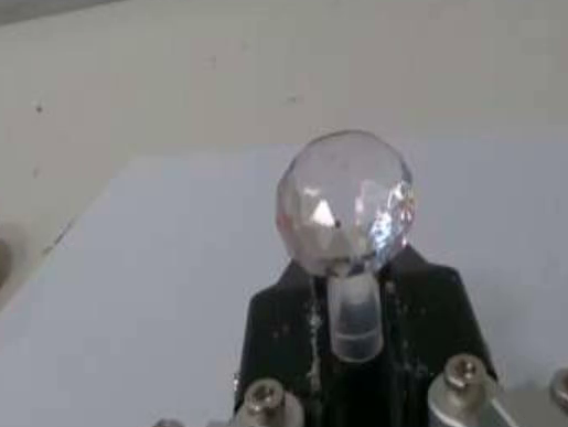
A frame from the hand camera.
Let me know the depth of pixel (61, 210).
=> It's about 290 millimetres away.
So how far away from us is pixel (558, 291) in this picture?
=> Depth: 166 millimetres.
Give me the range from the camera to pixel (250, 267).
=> Roughly 215 millimetres.
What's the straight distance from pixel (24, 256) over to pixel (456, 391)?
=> Around 239 millimetres, point to point.
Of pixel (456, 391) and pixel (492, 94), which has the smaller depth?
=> It's pixel (456, 391).
